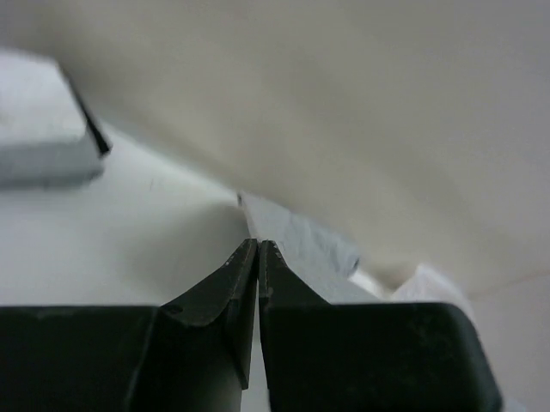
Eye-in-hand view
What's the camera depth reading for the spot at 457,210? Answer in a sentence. The spot at 457,210 appears at a camera distance of 26.8 inches.
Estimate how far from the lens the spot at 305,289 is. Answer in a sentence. Seen from the camera, the spot at 305,289 lies at a depth of 3.5 inches.
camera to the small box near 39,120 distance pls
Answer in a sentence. The depth at the small box near 39,120 is 15.6 inches.
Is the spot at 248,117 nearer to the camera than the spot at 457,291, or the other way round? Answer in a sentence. Of the spot at 457,291 and the spot at 248,117, the shallower in depth is the spot at 248,117.
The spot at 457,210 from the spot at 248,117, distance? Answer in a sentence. Going straight from the spot at 457,210 to the spot at 248,117 covers 18.2 inches.
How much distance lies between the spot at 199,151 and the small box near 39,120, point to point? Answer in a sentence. The Euclidean distance from the spot at 199,151 to the small box near 39,120 measures 10.9 inches.
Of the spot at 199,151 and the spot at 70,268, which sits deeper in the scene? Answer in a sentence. For the spot at 199,151 versus the spot at 70,268, the deeper object is the spot at 199,151.
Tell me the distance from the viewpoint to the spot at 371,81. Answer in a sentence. Measured from the camera, the spot at 371,81 is 19.4 inches away.
